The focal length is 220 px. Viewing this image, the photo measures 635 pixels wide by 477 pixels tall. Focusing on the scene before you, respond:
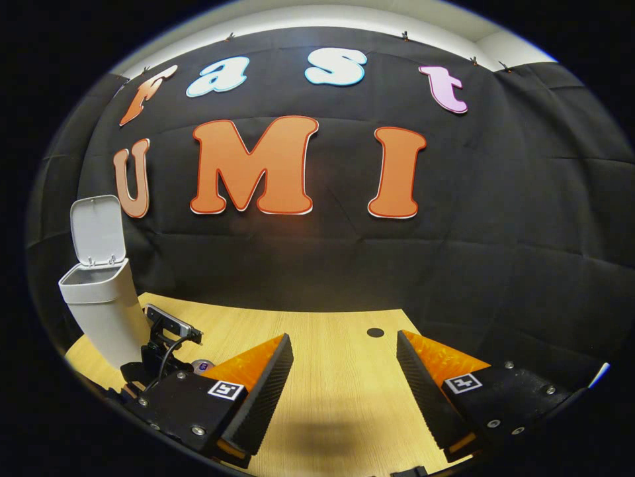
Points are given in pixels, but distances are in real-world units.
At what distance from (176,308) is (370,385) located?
0.67 m

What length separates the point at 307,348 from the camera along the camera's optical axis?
18.81 inches

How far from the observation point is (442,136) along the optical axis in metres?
0.47

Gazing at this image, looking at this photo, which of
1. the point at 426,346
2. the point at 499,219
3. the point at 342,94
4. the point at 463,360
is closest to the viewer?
the point at 463,360

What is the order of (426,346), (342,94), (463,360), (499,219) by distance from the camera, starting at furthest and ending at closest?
(499,219) > (342,94) > (426,346) > (463,360)

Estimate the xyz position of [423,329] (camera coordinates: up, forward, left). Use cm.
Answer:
(-38.7, 65.2, -39.0)

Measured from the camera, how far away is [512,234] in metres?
0.54

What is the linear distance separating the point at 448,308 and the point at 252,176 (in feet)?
2.59

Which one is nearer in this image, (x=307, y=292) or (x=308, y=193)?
(x=308, y=193)

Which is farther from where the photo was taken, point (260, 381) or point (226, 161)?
point (226, 161)

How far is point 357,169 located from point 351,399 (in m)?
0.60

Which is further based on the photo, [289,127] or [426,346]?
[289,127]

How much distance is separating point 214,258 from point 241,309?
220mm

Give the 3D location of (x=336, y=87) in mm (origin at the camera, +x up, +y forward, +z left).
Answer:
(476, 444, -40)

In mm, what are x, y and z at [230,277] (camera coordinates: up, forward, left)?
(-135, 605, 271)

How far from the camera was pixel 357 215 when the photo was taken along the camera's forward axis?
54.6cm

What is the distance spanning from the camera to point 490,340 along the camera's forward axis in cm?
55.0

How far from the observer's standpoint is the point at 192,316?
0.57 m

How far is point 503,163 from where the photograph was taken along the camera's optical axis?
474 mm

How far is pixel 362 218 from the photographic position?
54.9cm

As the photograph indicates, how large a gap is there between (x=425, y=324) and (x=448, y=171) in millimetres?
601

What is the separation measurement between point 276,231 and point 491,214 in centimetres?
69.5

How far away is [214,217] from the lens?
1.778ft
